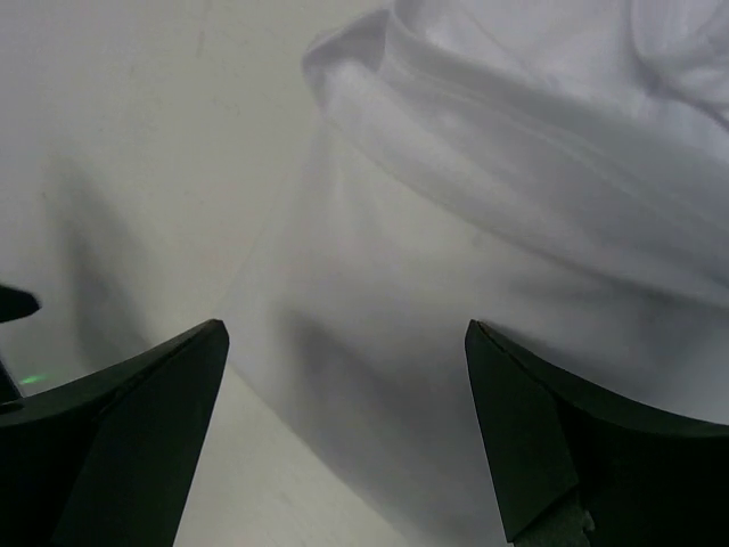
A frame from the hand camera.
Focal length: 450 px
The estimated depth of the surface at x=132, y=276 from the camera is 30.0 centimeters.
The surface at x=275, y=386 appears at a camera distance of 23.9 centimeters.
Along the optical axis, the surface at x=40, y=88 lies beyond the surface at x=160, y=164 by 6.7 centimeters.
